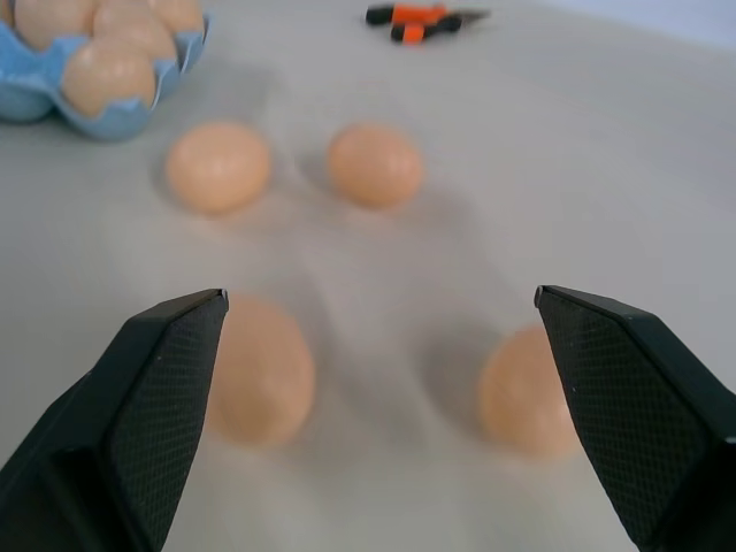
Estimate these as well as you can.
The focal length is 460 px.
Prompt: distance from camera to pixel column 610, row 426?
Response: Approx. 76 millimetres.

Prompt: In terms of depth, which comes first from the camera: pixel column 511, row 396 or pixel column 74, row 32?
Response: Pixel column 511, row 396.

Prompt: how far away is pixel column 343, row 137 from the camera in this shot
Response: Approx. 202 millimetres.

